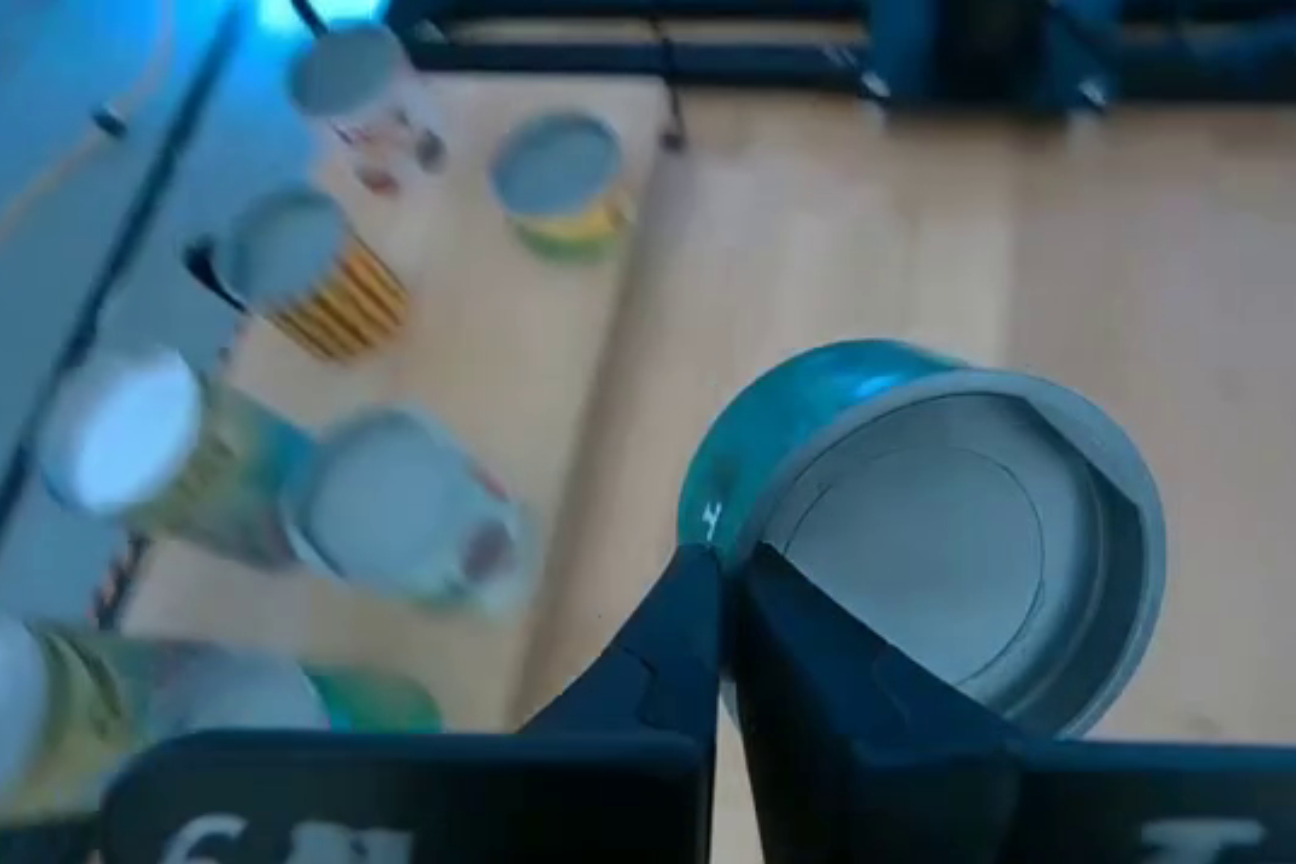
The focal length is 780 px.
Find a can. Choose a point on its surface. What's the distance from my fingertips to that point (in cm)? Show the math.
Where the fingertips would meet: at (719, 579), depth ≈ 11.0 cm
Can: at (556, 167), depth ≈ 36.4 cm
Forward = object depth - fingertip depth = 36.4 - 11.0 = 25.4 cm
Right of the fingertips ≈ -5.2 cm
Down from the fingertips ≈ -14.7 cm
Total distance = √(forward² + right² + down²) = √(25.4² + (-5.2)² + (-14.7)²) = 29.8 cm
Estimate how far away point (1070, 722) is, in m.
0.12
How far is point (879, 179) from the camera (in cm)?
42.0
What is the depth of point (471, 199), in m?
0.41
